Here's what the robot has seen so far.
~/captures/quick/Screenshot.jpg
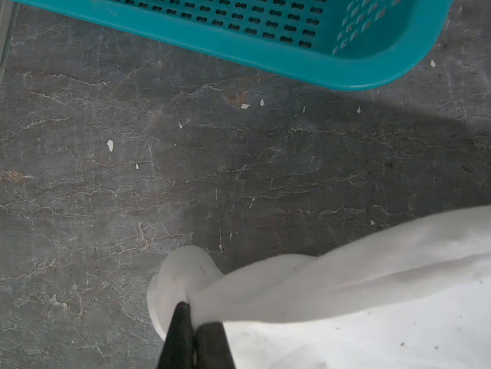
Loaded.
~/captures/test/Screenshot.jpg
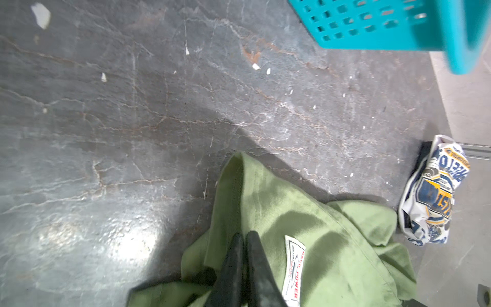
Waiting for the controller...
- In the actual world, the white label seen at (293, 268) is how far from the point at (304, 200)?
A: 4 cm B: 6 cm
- B
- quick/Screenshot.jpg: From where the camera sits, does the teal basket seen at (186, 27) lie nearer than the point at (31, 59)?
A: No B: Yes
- B
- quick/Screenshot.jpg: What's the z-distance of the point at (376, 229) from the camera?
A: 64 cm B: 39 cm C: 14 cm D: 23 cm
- D
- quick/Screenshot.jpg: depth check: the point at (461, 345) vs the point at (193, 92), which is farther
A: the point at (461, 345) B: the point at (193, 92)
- B
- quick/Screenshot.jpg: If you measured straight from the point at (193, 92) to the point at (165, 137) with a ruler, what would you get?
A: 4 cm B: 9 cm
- A
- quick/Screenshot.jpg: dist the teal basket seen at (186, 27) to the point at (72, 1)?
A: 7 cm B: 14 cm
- A
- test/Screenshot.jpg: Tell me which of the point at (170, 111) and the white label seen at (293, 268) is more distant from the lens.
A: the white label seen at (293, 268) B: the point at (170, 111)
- A
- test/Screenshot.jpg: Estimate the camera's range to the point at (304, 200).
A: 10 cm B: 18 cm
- B
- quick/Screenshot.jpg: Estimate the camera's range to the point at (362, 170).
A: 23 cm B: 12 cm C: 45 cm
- A
